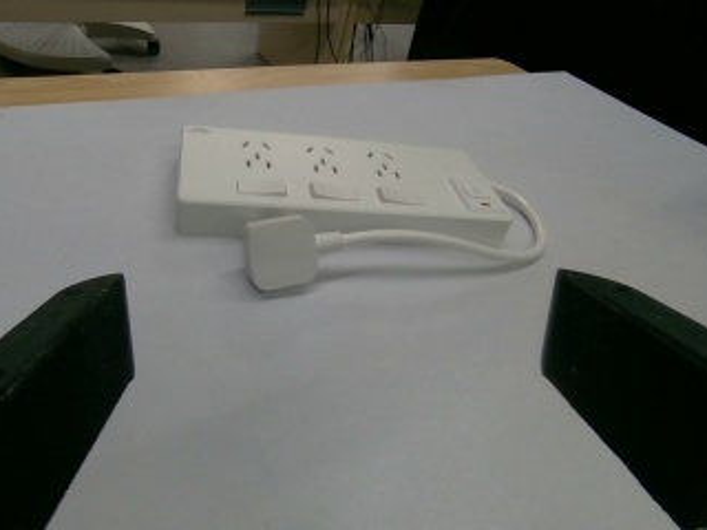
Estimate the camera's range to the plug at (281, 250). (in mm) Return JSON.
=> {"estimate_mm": 247}
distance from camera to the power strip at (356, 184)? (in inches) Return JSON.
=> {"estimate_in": 12}
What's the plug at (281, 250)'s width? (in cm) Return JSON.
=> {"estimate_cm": 4}
